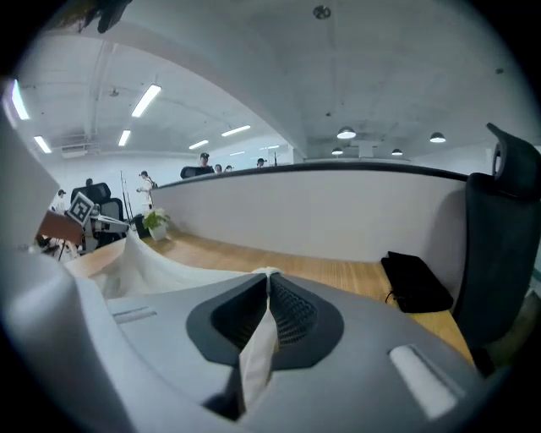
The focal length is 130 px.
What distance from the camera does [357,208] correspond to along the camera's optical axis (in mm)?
265

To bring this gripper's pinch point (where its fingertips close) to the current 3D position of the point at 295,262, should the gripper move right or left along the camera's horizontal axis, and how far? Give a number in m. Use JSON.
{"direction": "right", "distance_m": 0.072}

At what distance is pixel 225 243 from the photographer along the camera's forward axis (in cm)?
43.9

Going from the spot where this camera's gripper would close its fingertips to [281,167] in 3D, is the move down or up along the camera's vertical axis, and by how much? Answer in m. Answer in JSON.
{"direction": "up", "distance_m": 0.163}

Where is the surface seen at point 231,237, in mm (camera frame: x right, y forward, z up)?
(-139, 435, -91)

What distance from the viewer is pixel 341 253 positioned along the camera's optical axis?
0.997 feet

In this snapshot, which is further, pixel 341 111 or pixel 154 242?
pixel 341 111

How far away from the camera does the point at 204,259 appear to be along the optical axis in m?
0.346

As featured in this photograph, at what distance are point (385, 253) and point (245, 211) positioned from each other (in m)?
0.410

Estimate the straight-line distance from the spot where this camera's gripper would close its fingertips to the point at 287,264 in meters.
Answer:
0.231

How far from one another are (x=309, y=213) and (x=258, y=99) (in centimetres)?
207.9

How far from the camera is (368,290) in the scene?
0.194 metres

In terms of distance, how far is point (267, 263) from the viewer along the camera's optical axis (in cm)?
32.3

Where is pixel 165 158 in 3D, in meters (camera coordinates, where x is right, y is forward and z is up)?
(-4.514, 4.322, 2.260)

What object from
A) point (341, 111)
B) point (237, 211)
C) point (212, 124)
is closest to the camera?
point (237, 211)

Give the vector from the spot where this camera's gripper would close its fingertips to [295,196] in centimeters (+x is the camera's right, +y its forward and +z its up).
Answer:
(6.9, 20.8, 9.0)

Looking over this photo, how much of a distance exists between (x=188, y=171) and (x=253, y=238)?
1.111 metres

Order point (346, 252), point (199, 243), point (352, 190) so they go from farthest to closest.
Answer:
point (199, 243) → point (346, 252) → point (352, 190)

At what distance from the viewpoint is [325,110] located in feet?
10.760

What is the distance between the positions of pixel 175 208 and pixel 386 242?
0.815 m

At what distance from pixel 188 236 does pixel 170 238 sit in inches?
3.39

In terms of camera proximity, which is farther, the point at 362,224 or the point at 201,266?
the point at 201,266

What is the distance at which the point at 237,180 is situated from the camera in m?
0.365

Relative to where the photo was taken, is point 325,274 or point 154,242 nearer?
point 325,274

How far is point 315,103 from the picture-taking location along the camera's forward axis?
3031 millimetres

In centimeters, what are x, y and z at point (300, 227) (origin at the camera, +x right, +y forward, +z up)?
(7.9, 33.0, -4.4)

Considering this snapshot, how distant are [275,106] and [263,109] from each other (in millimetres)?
517
